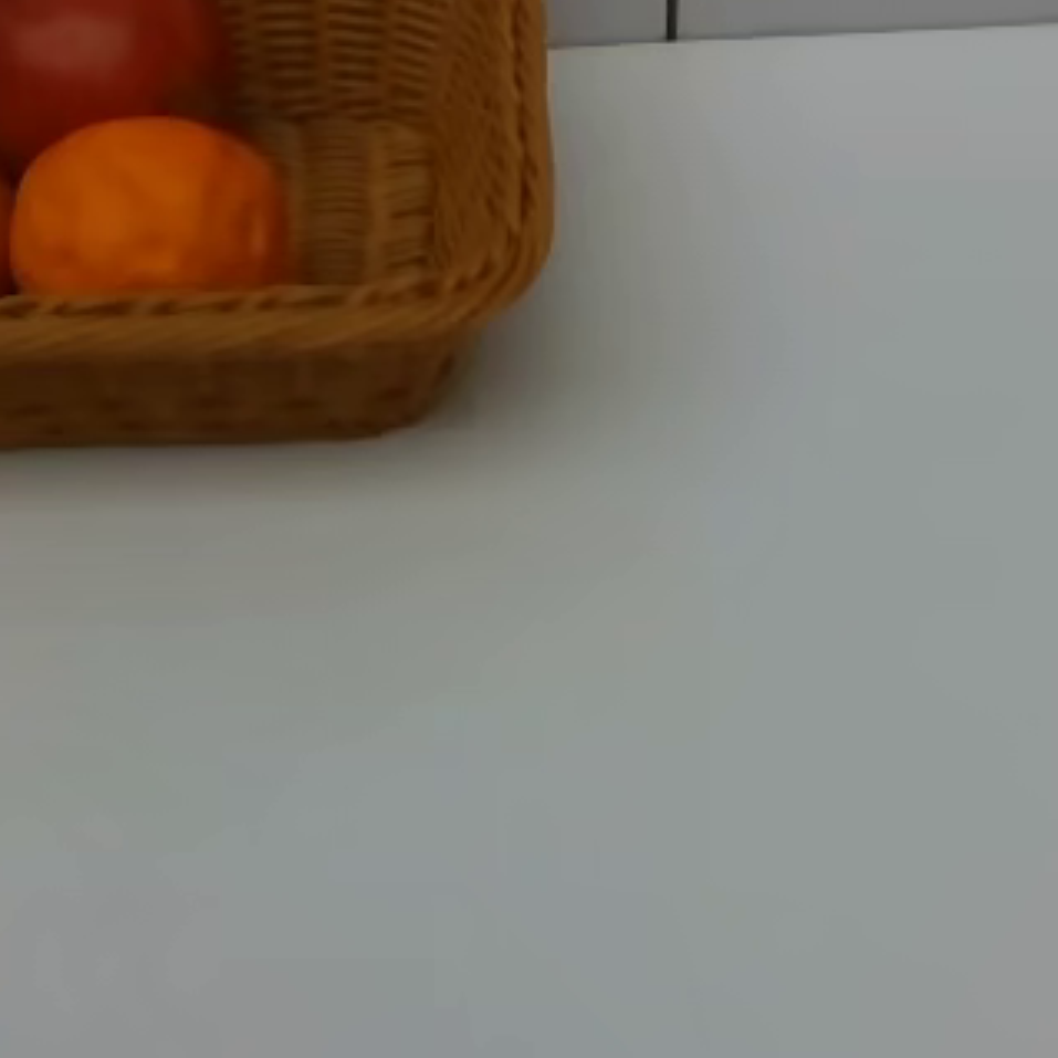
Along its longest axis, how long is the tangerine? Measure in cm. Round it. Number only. 7
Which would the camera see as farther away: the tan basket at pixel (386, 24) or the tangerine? tan basket
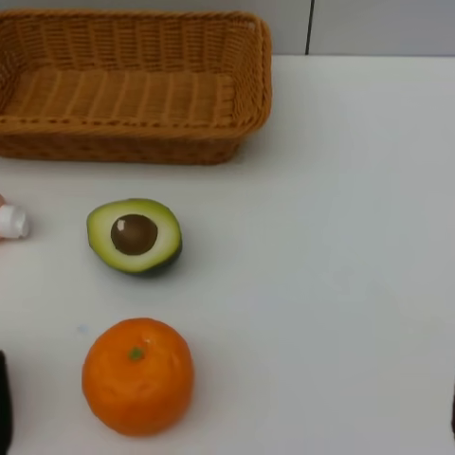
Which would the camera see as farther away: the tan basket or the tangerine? tan basket
